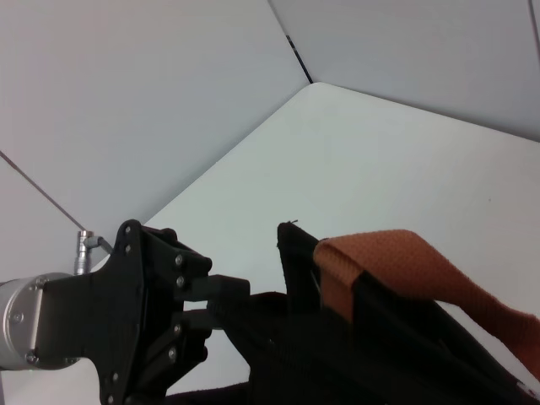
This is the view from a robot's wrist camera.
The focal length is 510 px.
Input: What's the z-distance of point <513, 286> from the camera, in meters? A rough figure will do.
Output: Relative to the camera, point <513, 286> sits at a depth of 0.39 meters.
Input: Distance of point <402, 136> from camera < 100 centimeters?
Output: yep
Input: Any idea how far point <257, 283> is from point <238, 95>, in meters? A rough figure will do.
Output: Measured in 3D, the distance from point <257, 283> to point <238, 95> is 0.33 meters.
